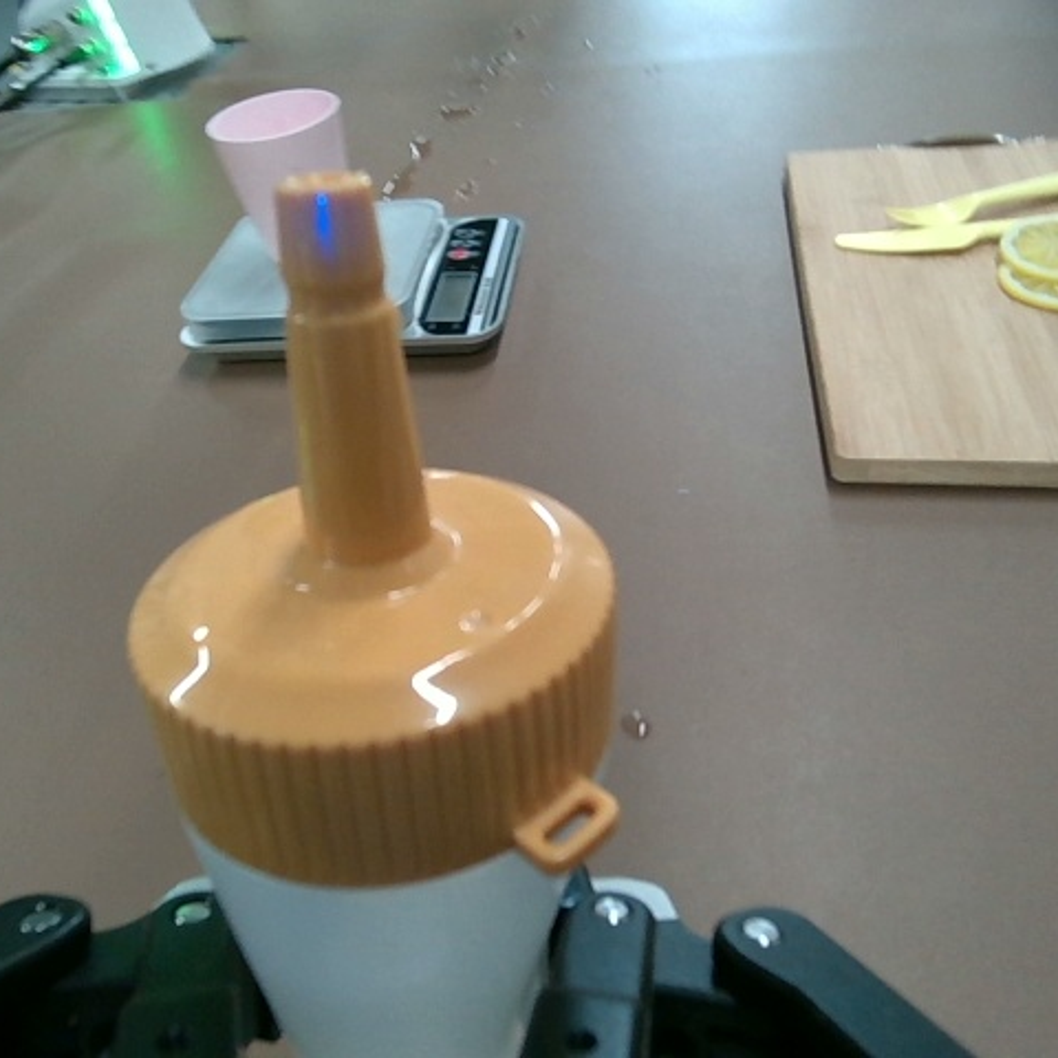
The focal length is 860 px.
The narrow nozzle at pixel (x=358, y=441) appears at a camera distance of 8.2 centimetres.
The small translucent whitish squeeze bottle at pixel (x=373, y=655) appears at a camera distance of 7.8 centimetres.
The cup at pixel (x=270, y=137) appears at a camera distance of 45.7 centimetres.
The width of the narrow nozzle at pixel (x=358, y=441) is 1.1 centimetres.
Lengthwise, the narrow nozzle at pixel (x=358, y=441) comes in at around 3.7 centimetres.
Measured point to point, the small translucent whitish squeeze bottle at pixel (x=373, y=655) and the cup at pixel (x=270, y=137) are 45.5 centimetres apart.
